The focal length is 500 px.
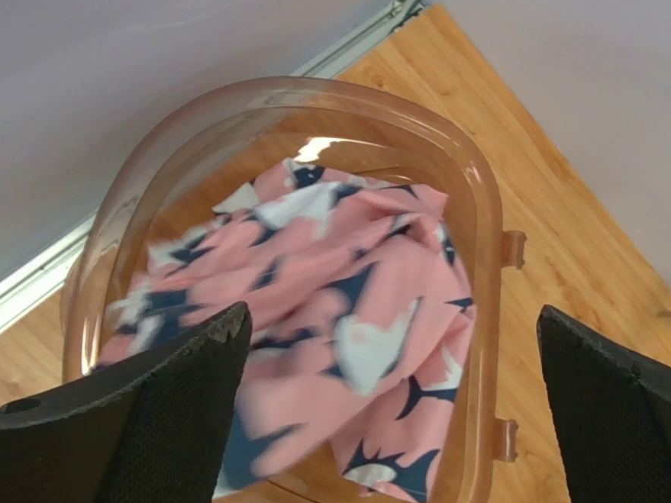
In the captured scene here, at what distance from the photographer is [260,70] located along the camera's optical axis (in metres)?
0.52

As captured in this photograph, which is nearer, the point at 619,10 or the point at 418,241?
the point at 418,241

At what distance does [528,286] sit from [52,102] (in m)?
0.52

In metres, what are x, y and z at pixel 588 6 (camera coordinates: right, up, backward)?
(0.267, 0.261, -0.494)

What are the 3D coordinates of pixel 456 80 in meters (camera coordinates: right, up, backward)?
(0.157, 0.221, -0.626)

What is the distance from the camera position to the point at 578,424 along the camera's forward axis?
10.9 cm

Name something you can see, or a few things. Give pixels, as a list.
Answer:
- clear tub (488, 260)

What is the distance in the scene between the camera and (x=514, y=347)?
1.902ft

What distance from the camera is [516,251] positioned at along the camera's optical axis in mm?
465

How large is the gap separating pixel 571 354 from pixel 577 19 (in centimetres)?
53.0

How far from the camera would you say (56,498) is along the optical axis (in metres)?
0.07

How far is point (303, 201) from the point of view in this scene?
41.9cm

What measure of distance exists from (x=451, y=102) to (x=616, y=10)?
209mm

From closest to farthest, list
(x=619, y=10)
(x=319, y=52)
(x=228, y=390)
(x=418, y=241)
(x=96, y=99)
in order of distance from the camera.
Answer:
(x=228, y=390)
(x=96, y=99)
(x=418, y=241)
(x=619, y=10)
(x=319, y=52)

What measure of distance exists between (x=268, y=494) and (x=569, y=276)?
0.44m

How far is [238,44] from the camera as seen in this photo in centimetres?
43.8

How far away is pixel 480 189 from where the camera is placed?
19.16 inches

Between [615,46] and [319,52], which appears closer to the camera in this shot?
[615,46]
